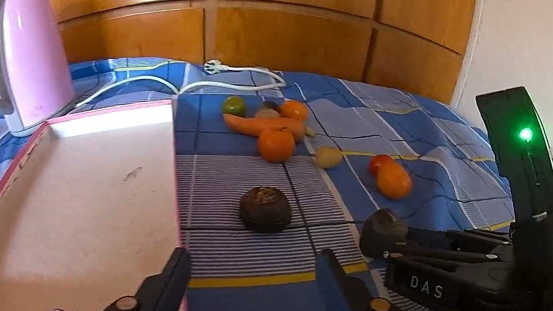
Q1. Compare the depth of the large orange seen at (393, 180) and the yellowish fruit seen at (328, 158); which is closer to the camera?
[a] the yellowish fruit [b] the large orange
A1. [b]

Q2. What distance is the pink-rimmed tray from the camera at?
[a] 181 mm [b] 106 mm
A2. [a]

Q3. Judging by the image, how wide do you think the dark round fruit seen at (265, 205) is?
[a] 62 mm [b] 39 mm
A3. [b]

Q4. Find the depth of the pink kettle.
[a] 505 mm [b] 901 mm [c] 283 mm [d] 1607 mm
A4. [c]

